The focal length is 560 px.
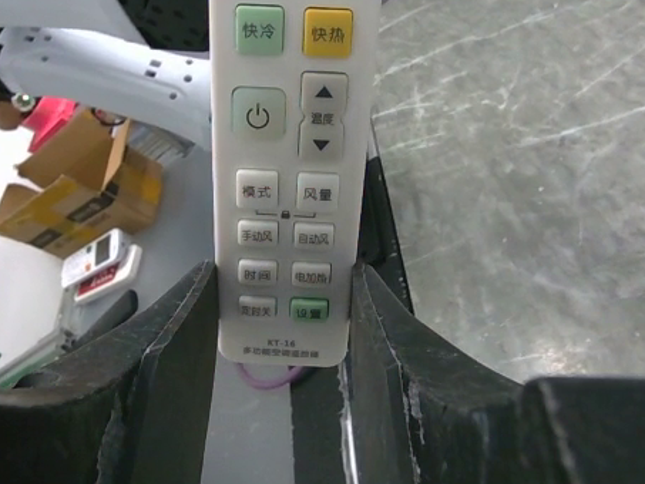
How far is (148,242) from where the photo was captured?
0.757 meters

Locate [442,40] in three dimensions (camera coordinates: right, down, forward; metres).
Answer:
(0.118, -0.200, 0.547)

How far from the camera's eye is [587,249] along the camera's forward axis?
35.7 centimetres

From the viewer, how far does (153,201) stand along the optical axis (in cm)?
77.2

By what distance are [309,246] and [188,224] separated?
0.593 meters

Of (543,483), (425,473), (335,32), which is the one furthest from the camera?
(335,32)

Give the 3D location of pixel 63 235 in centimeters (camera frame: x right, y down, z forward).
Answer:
(-36.9, -0.9, 78.4)

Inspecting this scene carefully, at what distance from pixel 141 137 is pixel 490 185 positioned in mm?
648

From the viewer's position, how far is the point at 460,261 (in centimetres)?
41.7

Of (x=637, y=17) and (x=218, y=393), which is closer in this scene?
(x=637, y=17)

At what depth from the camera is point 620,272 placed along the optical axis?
1.109 feet

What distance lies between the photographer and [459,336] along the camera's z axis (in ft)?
1.276

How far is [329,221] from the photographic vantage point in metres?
0.138

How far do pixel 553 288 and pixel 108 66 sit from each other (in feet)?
1.187

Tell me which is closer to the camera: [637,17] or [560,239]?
[560,239]

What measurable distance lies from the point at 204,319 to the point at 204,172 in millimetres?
648

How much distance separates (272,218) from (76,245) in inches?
29.62

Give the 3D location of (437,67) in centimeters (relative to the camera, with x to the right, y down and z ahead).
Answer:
(11.1, -16.8, 53.3)

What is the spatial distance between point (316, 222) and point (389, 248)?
0.331m

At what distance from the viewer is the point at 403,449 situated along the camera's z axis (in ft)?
0.212

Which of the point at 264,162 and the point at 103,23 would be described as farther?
the point at 103,23

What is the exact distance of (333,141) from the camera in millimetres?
127

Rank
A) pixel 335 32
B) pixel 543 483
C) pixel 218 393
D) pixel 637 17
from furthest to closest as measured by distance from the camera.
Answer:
1. pixel 218 393
2. pixel 637 17
3. pixel 335 32
4. pixel 543 483
